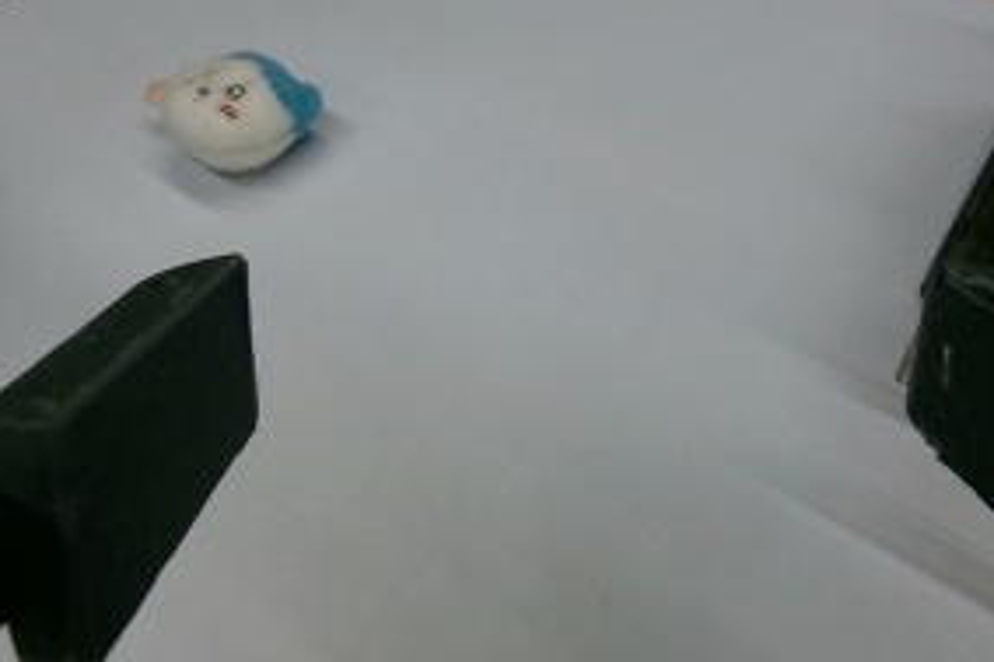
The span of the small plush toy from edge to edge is 5 centimeters.
